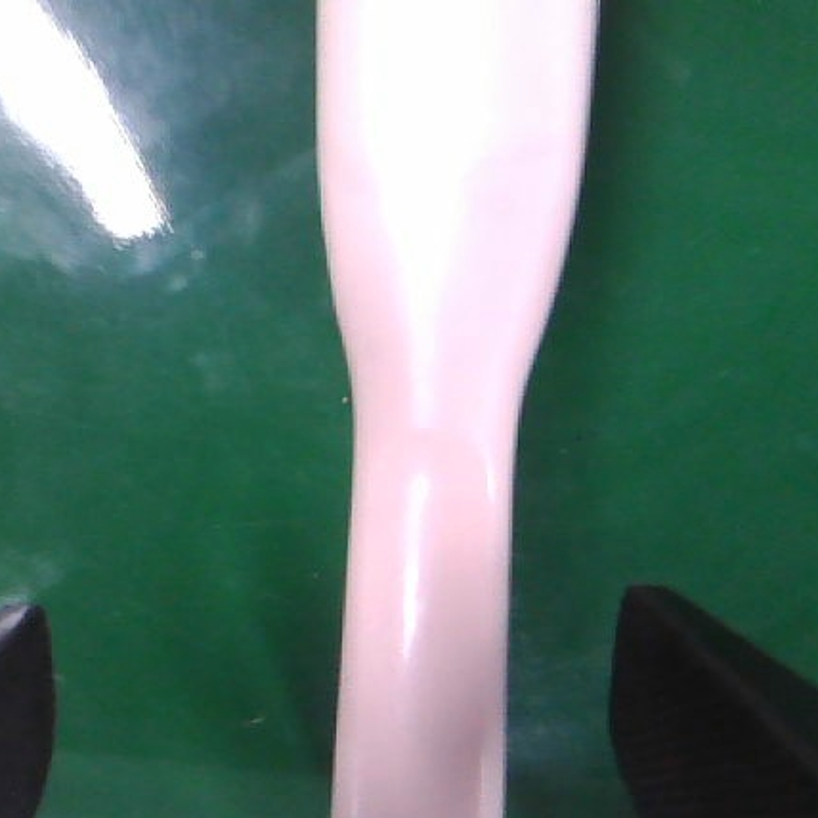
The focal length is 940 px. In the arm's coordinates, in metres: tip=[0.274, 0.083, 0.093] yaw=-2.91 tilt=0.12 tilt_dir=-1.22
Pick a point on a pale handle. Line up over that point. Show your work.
Pale handle: at (452, 100)
Going straight down, the gripper lands at: (328, 463)
Error right in the image ≈ 0.017 m
Error up in the image ≈ 0.072 m
Image right, in the arm's axes = (cos(yaw), sin(yaw)) = (cos(-2.91), sin(-2.91)) = (-0.973, -0.230)
Image up, in the arm's axes = (-sin(yaw), cos(yaw)) = (0.230, -0.973)
Move = error right × image right + error up × image up = 0.017 × (-0.973, -0.230) + 0.072 × (0.230, -0.973) = (0.000, -0.074) m
New position = tip + move = (0.274, 0.083) + (0.000, -0.074) = (0.274, 0.009) m
Length of the move = √(0.000² + (-0.074)²) = 0.074 m
Lined up to begin with (within 0.02 m)? 0.074 ≥ 0.02, so no
